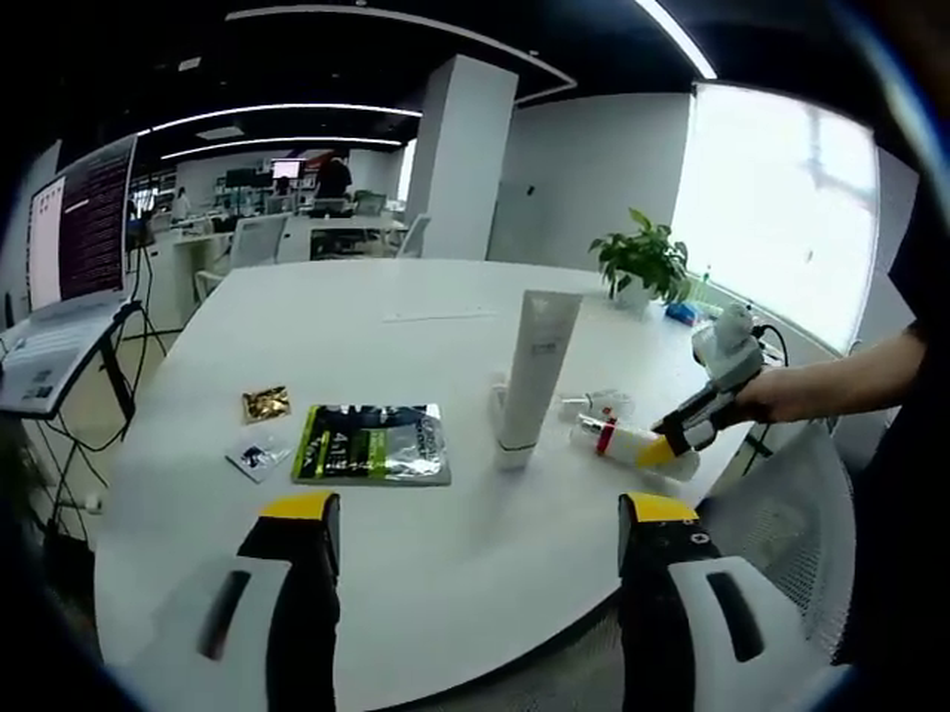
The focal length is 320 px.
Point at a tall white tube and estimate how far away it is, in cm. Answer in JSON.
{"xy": [533, 371], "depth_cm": 26.2}
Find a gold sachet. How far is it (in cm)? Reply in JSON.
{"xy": [266, 402], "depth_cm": 32.8}
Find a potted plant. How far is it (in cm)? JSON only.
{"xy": [643, 260], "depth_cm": 92.0}
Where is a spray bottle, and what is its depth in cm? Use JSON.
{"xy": [636, 442], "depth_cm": 32.1}
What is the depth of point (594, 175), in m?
2.68
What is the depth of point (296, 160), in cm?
366.3
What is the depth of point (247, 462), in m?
0.24
